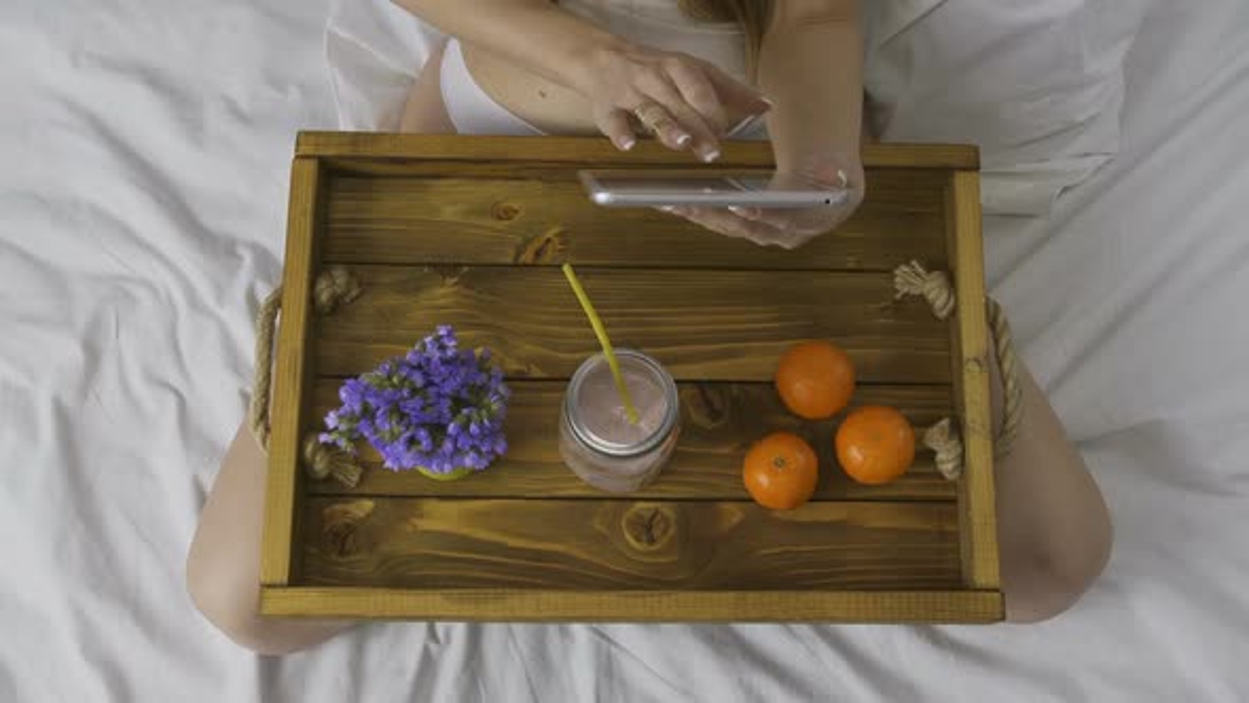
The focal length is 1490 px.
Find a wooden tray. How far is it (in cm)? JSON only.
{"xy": [667, 312], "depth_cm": 112.9}
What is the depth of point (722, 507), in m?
1.079
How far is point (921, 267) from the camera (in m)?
1.131
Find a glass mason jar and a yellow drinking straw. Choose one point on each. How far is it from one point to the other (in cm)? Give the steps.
Glass mason jar: at (610, 424), depth ≈ 103.3 cm
Yellow drinking straw: at (602, 341), depth ≈ 103.3 cm
Difference in the image plane ≈ 5.8 cm
Depth difference = 103.3 − 103.3 = 0.0 cm
Straight-line distance = √(difference in the image plane² + depth difference²) = √(5.8² + 0.0²) = 5.8 cm
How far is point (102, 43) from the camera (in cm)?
147.3
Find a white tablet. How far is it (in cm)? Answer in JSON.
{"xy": [697, 189], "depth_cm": 97.6}
